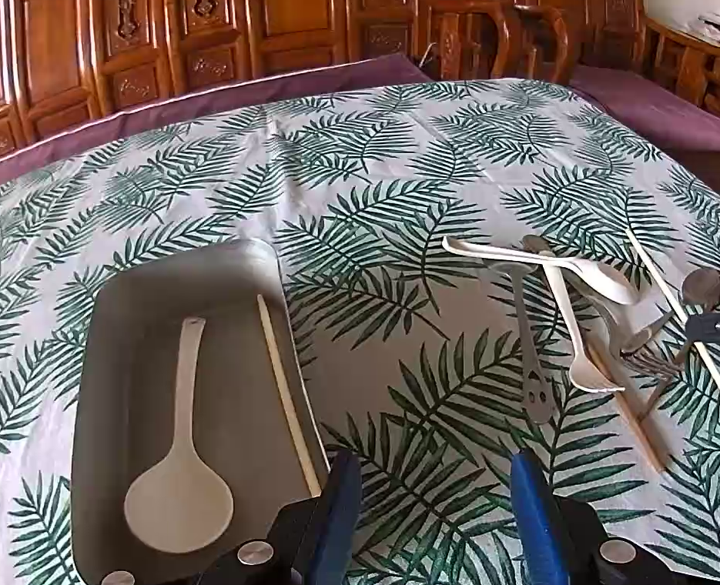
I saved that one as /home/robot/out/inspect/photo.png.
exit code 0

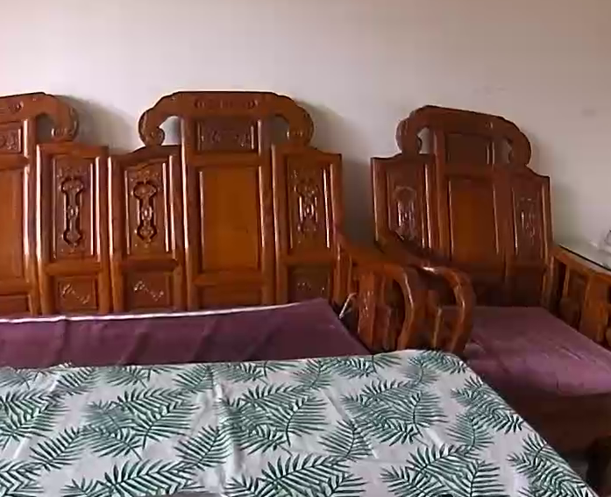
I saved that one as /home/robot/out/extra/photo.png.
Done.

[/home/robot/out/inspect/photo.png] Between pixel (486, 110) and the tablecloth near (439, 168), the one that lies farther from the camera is pixel (486, 110).
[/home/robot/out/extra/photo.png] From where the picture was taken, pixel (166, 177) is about 156.1 cm away.
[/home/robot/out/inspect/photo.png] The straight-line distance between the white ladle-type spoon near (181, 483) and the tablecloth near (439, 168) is 38.5 cm.
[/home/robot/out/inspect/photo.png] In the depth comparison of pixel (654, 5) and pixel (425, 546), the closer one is pixel (425, 546).
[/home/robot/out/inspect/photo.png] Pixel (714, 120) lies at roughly 95.5 cm from the camera.
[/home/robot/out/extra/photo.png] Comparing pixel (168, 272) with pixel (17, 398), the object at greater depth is pixel (168, 272).
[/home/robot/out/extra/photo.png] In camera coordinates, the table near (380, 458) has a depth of 70.4 cm.
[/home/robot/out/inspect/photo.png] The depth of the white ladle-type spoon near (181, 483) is 20.9 cm.
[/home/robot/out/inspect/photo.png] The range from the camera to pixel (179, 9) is 105.5 cm.
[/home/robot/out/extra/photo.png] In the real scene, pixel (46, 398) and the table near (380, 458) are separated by 53.6 cm, point to point.
